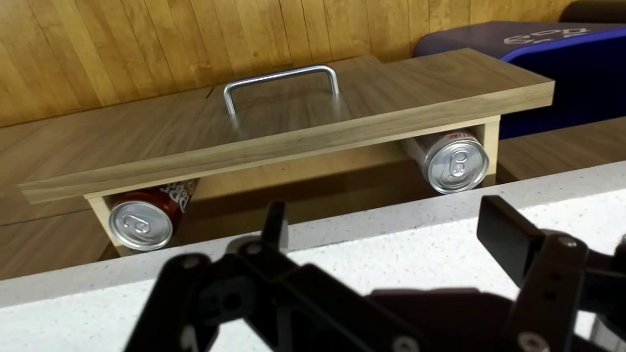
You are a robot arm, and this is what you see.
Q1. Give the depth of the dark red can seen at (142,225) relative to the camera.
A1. ~31.6cm.

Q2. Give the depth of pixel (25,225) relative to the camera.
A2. ~46.3cm.

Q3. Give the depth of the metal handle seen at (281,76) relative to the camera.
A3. ~33.1cm.

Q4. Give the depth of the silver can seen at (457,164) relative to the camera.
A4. ~30.8cm.

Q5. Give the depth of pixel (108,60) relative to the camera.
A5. ~99.2cm.

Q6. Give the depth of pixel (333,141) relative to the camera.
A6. ~28.6cm.

